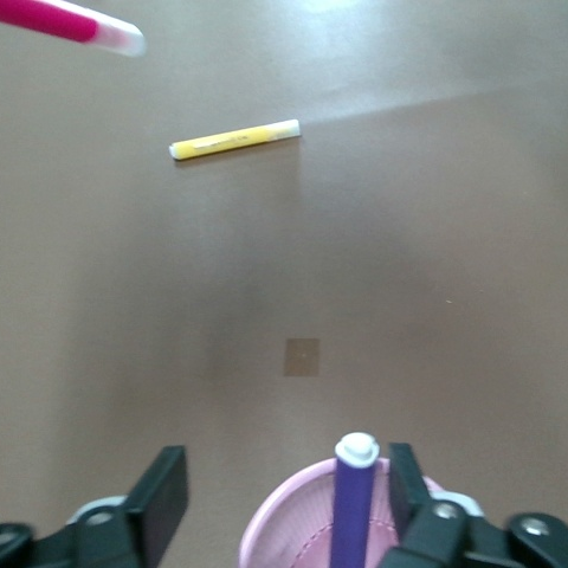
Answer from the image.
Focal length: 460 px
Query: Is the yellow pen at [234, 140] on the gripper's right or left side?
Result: It's left for the yellow pen at [234, 140].
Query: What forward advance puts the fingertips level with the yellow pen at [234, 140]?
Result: 0.323 m ahead.
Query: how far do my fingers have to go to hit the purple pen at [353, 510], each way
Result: Head 0.023 m right, 0.017 m down and 0.002 m back.
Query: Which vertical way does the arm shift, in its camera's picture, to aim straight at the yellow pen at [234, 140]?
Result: Up from the camera's view.
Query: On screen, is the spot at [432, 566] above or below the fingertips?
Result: The spot at [432, 566] appears below the fingertips in the image.
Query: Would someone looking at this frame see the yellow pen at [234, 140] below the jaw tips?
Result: No.
